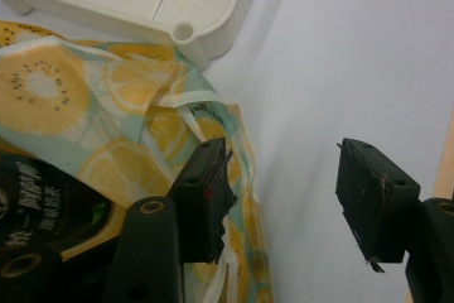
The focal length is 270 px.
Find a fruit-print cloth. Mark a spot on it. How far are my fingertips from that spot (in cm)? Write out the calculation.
Where the fingertips would meet: at (281, 169), depth ≈ 11.4 cm
Fruit-print cloth: at (105, 106), depth ≈ 12.1 cm
Ahead = object depth − fingertip depth = 12.1 − 11.4 = 0.7 cm
Right of the fingertips ≈ -7.8 cm
Down from the fingertips ≈ -2.8 cm
Straight-line distance = √(ahead² + right² + down²) = √(0.7² + (-7.8)² + (-2.8)²) = 8.3 cm
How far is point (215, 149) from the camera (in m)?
0.095
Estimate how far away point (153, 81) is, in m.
0.130
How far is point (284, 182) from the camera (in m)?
0.187
